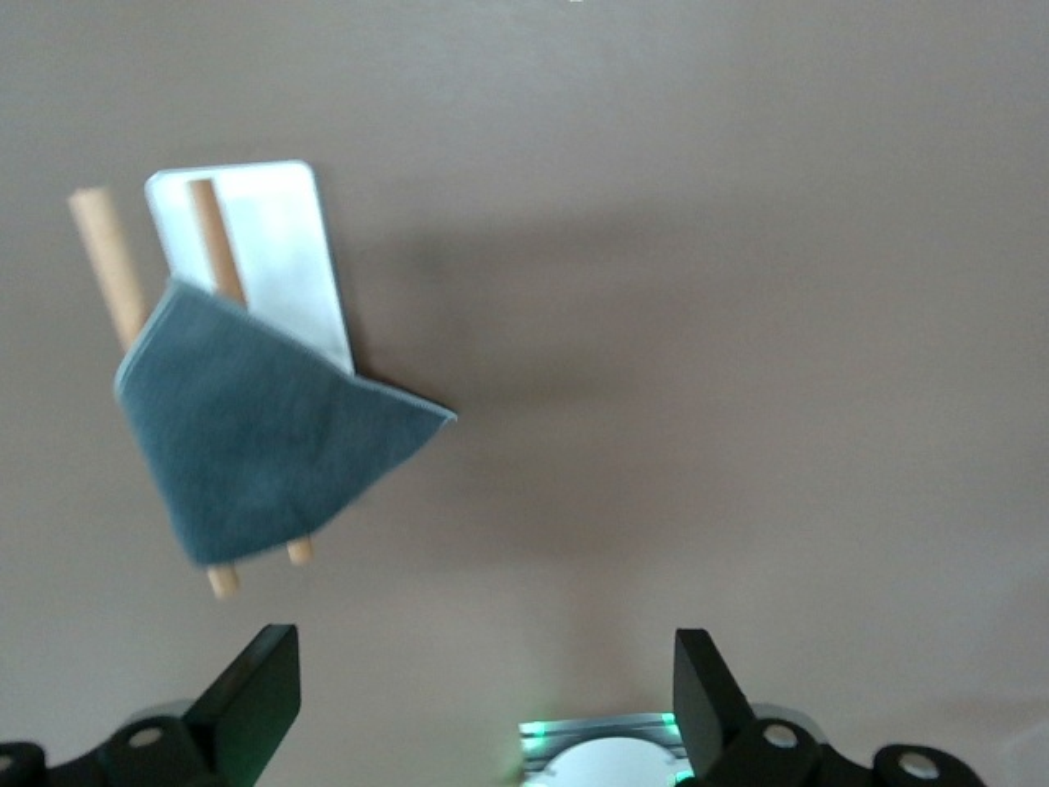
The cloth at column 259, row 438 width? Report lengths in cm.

16.3

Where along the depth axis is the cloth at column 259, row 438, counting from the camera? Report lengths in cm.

37.1

